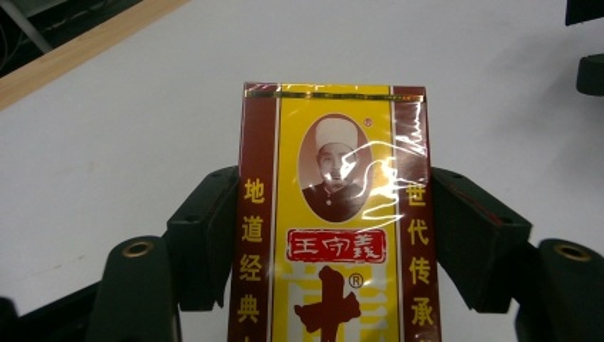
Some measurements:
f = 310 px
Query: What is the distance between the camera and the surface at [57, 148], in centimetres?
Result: Close to 23.5cm.
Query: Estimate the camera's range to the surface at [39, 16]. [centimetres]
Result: About 122.6cm from the camera.
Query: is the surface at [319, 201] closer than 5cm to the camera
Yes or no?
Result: No.
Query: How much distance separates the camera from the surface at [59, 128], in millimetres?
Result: 247mm.
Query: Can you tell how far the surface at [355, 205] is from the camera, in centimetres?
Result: Its depth is about 8.4cm.
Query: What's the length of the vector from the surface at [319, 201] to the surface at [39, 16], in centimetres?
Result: About 167.5cm, straight-line.
